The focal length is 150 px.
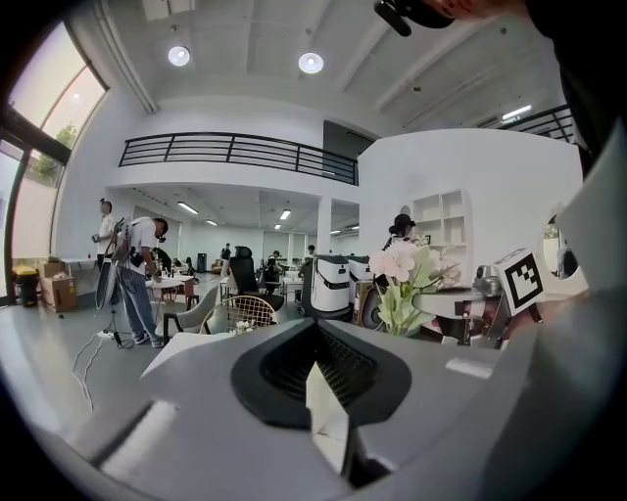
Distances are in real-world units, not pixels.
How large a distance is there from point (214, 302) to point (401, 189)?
10.300ft

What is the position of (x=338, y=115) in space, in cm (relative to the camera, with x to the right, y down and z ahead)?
(74.4, -382.8, 339.0)

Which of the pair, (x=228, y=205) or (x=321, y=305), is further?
(x=228, y=205)

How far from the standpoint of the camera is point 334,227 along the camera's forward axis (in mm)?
6412

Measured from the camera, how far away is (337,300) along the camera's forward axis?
2.19m

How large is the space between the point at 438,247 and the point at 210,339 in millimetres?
2470

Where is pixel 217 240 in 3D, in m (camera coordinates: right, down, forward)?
(-4.237, -0.354, 5.890)

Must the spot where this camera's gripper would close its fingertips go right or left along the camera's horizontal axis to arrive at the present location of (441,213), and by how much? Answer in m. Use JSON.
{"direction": "right", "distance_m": 1.584}

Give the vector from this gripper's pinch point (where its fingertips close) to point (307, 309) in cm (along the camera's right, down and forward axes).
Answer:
(-10.1, 97.7, 224.8)

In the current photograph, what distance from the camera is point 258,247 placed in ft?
21.55

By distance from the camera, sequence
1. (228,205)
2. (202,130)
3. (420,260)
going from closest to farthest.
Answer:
(420,260)
(202,130)
(228,205)

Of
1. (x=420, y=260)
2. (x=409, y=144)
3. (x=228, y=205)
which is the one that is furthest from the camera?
(x=228, y=205)

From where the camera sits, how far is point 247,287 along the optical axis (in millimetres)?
1846

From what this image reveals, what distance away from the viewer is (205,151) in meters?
2.52

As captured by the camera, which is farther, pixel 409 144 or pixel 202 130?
pixel 202 130

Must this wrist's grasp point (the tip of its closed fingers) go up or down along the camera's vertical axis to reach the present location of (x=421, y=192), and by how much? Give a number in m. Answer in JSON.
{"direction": "up", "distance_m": 0.951}

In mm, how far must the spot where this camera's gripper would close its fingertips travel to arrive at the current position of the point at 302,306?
2582

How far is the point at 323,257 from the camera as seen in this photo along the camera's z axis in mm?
2287

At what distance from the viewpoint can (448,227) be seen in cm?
151.9

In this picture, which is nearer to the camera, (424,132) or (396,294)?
(396,294)

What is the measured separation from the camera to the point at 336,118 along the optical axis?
11.276 ft

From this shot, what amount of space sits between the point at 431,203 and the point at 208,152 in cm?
436.6

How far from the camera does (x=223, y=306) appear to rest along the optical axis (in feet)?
8.28

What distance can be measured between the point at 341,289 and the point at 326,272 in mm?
362

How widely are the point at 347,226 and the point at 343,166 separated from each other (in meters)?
2.82

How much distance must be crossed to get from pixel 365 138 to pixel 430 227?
4.93 meters

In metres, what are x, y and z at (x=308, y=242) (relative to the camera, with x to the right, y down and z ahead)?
(-0.193, -0.254, 6.179)
